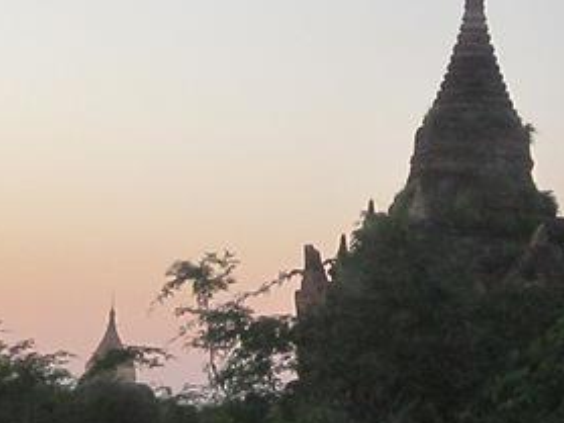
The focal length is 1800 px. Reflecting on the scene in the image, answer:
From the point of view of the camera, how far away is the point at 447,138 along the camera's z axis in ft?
138

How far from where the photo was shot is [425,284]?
22.5 meters

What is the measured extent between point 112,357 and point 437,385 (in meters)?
10.6

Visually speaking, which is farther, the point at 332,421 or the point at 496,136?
the point at 496,136

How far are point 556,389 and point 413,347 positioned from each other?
839 centimetres

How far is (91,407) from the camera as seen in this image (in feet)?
84.5

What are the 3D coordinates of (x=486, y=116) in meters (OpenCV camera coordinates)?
(4.80, -2.23, 42.19)

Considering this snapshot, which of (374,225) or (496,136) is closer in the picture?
(374,225)

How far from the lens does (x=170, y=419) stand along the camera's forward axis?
25.9 m

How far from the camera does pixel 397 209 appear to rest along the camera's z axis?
30959 millimetres

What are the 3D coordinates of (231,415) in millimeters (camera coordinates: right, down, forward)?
(-614, 2492, 22103)

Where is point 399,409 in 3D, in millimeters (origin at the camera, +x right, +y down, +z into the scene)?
(1372, 2318, 21078)

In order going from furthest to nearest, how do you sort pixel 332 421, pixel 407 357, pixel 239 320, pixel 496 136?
pixel 496 136
pixel 239 320
pixel 407 357
pixel 332 421

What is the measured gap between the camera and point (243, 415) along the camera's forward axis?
22331mm

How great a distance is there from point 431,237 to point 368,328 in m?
4.11

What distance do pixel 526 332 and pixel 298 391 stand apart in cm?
305

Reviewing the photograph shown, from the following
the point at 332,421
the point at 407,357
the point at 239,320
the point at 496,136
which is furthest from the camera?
the point at 496,136

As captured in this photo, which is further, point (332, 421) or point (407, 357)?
point (407, 357)

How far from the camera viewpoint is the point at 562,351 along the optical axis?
45.0ft

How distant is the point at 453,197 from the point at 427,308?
17906 mm

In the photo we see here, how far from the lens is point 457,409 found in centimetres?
2129

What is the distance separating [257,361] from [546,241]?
12136mm

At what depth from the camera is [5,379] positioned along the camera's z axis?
26.5 meters
